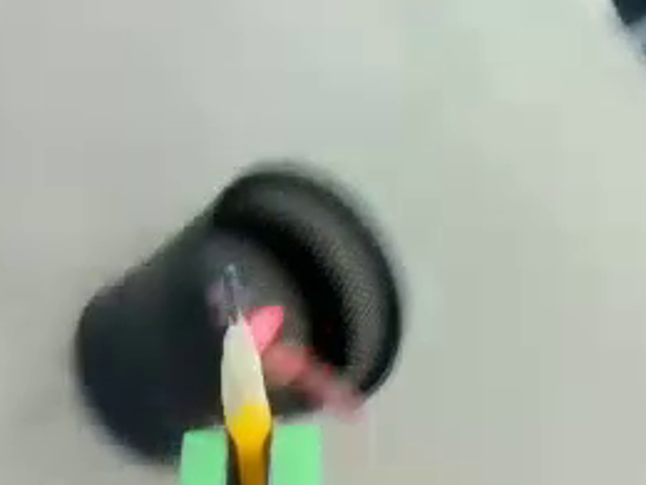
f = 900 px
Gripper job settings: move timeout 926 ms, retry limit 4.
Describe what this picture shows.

A blurry view of a dark mesh cup on a pale surface, with a slim white and yellow object and something pink in front of it, and green gripper fingers at the bottom edge.

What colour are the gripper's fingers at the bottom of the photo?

They are light green.

If you measured from the camera, would point x=634, y=1 or point x=229, y=88 be closer? Use a full sentence.

Between point x=634, y=1 and point x=229, y=88, the lens is nearest to point x=229, y=88.

Please tell me the depth of the point at x=249, y=431 as seen from the camera. Use a full sentence.

The picture puts the point at x=249, y=431 at a depth of 14.4 centimeters.

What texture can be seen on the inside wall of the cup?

A fine mesh

depth from camera for point x=605, y=456
Use a full sentence.

The range from the camera to point x=605, y=456 is 51.9 centimeters.

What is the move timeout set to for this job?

926 ms

